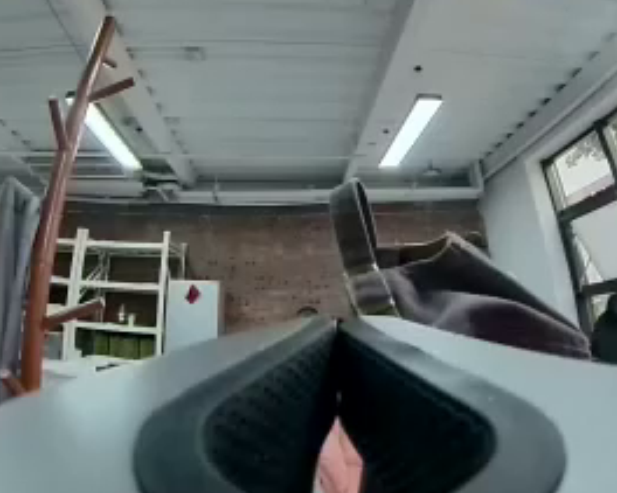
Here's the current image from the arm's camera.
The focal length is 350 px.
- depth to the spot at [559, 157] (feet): 10.9
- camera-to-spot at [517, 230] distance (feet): 12.4
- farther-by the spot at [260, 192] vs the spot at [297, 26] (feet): 7.0
